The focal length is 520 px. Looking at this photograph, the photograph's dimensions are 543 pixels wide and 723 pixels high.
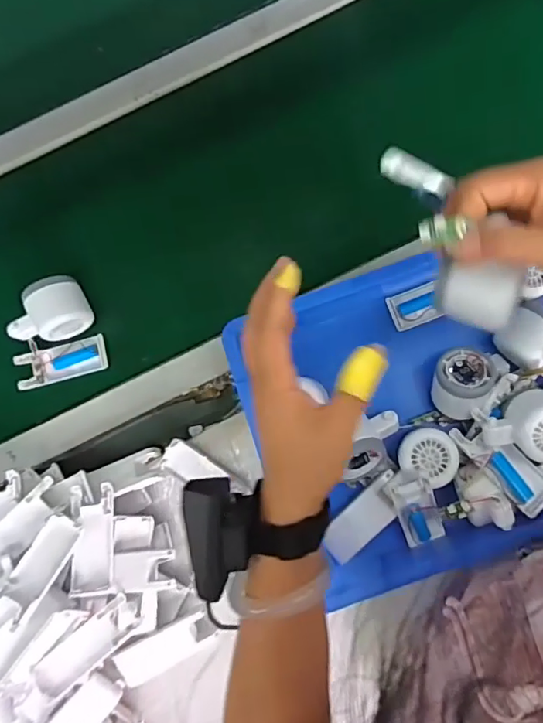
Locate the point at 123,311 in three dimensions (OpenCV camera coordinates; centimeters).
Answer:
(-19.7, -7.2, 77.3)

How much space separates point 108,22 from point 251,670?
2.592 feet

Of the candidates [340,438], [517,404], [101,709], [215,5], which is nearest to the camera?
[340,438]

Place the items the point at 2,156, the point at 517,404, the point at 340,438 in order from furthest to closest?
the point at 2,156
the point at 517,404
the point at 340,438

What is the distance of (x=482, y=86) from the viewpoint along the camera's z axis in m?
0.663

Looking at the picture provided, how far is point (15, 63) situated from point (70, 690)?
0.748 metres

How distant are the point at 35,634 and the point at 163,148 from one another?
610 millimetres

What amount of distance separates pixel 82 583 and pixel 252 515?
30.6 centimetres

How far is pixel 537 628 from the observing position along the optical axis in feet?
0.940

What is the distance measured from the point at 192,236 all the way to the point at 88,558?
0.462 meters

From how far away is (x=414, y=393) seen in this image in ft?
1.983

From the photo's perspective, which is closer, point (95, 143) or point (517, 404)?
point (517, 404)

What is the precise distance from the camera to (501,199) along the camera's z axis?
292 mm

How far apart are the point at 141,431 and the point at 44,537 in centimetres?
13.2

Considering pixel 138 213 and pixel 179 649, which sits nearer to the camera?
pixel 179 649

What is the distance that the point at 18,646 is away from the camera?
55.5 centimetres

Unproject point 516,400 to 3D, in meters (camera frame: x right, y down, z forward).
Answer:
(0.241, 0.038, 0.482)

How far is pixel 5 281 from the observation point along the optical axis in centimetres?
71.1

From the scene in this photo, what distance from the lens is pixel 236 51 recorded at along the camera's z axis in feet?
2.108

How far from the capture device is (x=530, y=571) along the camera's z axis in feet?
1.083

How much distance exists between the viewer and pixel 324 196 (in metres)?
0.832

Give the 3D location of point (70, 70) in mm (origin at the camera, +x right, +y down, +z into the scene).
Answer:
(-265, -398, 754)

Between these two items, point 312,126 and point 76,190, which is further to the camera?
point 312,126
